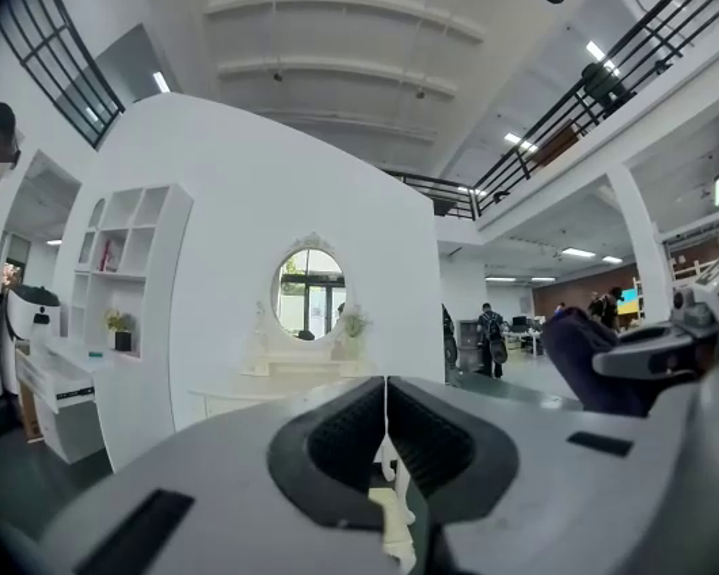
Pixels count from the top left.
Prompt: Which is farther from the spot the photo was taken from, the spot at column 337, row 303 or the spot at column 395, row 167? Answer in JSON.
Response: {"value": "spot at column 395, row 167"}

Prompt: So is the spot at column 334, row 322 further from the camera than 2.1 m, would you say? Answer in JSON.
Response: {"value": false}

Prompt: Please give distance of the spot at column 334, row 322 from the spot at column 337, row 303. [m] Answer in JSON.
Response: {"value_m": 0.12}

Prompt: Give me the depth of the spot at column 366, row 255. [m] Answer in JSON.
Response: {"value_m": 1.36}

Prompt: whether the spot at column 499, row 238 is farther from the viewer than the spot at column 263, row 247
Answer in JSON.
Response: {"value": true}

